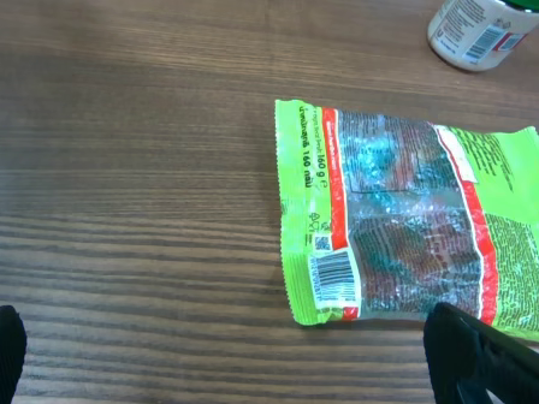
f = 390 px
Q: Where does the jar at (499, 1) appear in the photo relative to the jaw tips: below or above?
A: Above
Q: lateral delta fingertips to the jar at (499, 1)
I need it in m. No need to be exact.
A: Right: 0.19 m
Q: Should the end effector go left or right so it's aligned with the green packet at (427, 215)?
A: Right
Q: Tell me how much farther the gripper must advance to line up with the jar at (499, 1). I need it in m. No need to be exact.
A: 0.23 m
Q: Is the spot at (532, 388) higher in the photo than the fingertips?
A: No
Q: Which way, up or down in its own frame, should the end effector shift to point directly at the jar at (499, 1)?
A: Up
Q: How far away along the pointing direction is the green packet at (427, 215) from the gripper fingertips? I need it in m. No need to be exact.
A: 0.11 m
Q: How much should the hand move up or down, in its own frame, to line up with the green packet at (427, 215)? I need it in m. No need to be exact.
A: Down: 0.03 m
